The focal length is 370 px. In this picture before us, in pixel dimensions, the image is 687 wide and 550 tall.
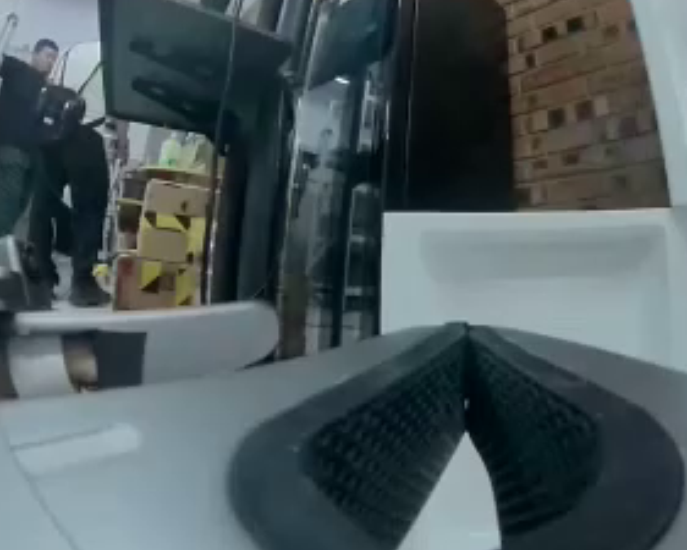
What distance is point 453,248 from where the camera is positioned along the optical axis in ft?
1.044

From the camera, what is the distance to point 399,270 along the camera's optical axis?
326 mm

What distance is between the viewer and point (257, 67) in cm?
46.3

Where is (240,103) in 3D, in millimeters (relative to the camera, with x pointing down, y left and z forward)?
(-239, 163, 522)

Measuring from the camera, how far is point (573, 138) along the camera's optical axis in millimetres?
646

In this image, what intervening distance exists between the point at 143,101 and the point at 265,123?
10.85 inches

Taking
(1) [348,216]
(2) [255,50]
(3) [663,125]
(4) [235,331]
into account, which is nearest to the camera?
(4) [235,331]

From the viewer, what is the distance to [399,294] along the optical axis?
327 mm

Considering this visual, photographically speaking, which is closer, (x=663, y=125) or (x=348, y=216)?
(x=663, y=125)

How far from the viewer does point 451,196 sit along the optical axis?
623 millimetres

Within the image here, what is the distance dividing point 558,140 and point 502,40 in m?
0.309

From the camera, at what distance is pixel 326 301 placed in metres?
0.679

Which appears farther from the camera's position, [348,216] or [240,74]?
[348,216]

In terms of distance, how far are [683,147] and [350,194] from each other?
49.0 centimetres

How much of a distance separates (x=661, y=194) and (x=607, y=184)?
0.114 m

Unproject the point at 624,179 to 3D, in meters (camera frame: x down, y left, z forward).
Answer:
(-0.158, -0.543, 0.567)

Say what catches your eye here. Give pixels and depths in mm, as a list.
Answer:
- door (519, 279): 313 mm

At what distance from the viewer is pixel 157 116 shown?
2.193 ft
